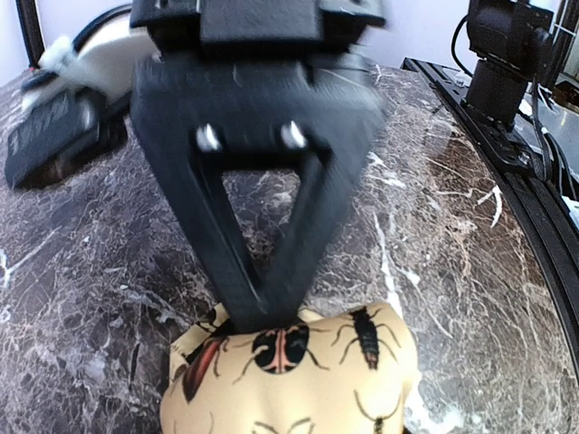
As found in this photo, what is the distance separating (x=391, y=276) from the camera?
15.0 cm

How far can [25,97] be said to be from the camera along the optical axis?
0.082 meters

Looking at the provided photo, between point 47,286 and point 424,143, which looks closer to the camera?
point 47,286

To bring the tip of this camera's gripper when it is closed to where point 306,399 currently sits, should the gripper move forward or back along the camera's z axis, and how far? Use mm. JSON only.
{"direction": "back", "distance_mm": 41}

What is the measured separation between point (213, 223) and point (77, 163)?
70 mm

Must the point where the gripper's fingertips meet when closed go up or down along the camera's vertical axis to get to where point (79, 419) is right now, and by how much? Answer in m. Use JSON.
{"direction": "down", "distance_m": 0.028}

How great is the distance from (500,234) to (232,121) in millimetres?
194

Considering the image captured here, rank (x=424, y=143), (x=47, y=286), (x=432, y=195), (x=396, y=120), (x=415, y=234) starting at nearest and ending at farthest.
(x=47, y=286) < (x=415, y=234) < (x=432, y=195) < (x=424, y=143) < (x=396, y=120)

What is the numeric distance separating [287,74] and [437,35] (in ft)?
1.727

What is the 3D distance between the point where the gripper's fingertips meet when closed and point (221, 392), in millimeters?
43

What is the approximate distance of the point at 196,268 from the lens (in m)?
0.147

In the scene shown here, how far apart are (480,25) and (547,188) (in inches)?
6.64

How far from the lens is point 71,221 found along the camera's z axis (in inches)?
6.38

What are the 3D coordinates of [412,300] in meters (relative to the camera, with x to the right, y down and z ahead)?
(0.064, 0.040, 0.140)

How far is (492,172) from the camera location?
225 millimetres

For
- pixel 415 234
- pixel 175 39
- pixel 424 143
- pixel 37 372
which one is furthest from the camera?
pixel 424 143

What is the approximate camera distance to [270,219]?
0.568 ft

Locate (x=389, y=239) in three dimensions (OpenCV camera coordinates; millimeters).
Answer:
(60, 12, 167)

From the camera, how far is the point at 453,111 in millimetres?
306

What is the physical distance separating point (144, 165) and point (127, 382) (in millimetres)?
146

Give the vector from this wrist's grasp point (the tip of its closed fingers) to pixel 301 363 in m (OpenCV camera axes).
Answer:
(0.002, -0.025, -0.035)

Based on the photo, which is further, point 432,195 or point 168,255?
point 432,195

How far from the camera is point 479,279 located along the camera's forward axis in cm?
14.9

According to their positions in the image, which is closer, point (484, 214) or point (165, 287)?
point (165, 287)

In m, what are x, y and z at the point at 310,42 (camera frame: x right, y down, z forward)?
(0.006, -0.038, 0.060)

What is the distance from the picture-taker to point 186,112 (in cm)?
6.5

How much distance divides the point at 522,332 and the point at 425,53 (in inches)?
19.38
